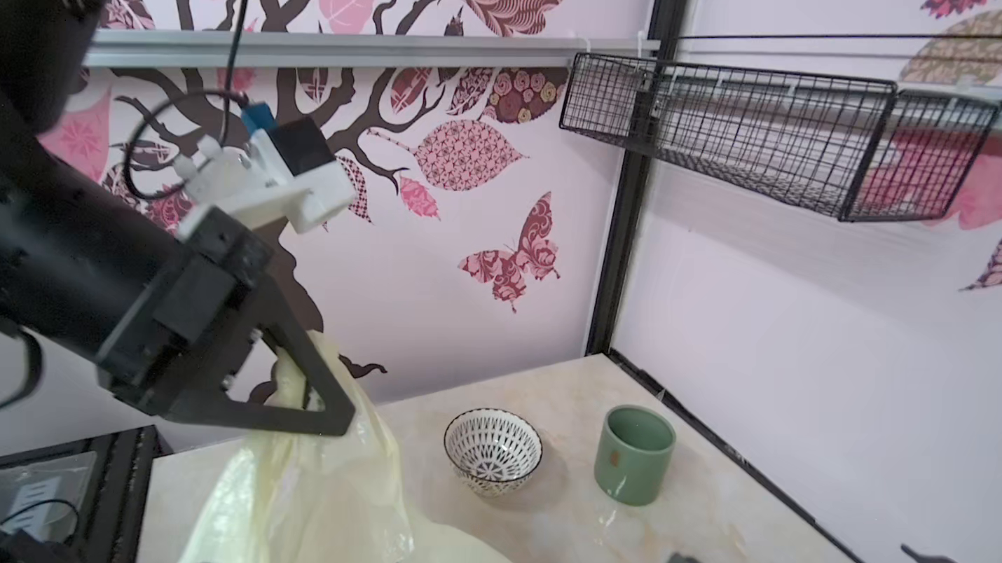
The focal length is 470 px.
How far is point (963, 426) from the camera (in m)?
0.443
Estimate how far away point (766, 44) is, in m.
0.540
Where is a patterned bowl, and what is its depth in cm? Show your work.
Location: (494, 448)
Endpoints: (455, 469), (533, 428)
Size in pixels = sqrt((533 - 455)^2 + (469 - 428)^2) = 88 px
Actual size ≈ 10.6 cm
Distance from the camera = focal length * actual size / size in pixels = 470 * 10.6 / 88 = 56.6 cm
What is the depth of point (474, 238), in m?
0.698
